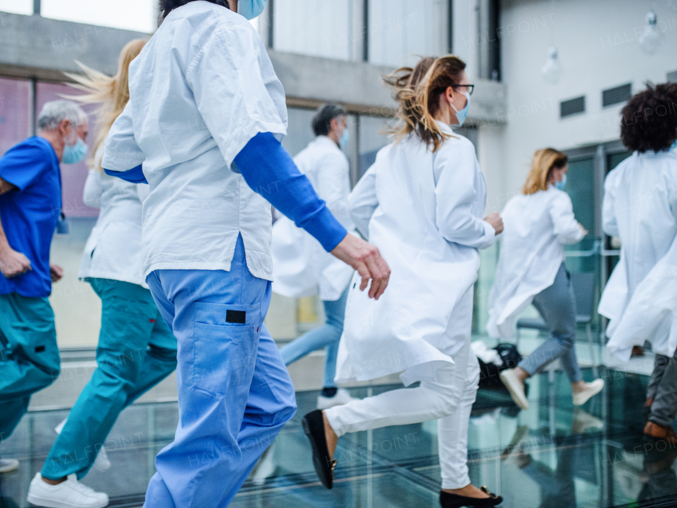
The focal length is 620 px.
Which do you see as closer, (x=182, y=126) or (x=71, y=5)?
(x=182, y=126)

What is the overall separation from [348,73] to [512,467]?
4553mm

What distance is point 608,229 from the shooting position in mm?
3599

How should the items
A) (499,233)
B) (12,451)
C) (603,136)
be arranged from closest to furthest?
(499,233)
(12,451)
(603,136)

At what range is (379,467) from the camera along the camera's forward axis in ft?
8.57

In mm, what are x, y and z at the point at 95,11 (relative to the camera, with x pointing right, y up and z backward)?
(-2014, 2014, -5048)

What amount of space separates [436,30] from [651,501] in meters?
6.44

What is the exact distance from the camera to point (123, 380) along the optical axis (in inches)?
86.2

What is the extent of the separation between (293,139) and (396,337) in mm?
4533

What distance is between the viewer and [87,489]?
7.01 ft

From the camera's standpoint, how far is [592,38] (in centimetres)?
654

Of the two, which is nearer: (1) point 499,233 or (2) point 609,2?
(1) point 499,233

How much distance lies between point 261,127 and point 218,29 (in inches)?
9.1

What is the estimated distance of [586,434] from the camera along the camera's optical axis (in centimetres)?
319

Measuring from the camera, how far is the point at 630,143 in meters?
3.25

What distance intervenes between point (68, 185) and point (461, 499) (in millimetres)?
4225

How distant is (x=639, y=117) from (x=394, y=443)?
6.75 feet

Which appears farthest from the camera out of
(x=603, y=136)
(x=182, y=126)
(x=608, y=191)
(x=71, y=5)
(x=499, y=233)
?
(x=603, y=136)

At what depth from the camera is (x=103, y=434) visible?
2.17m

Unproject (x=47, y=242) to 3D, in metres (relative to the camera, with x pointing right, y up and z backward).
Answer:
(-1.16, 0.04, -2.43)

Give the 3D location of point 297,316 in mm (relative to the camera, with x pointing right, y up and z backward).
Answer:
(-393, -589, -5812)

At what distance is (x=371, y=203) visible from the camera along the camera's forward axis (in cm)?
236

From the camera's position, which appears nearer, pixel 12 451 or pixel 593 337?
pixel 12 451
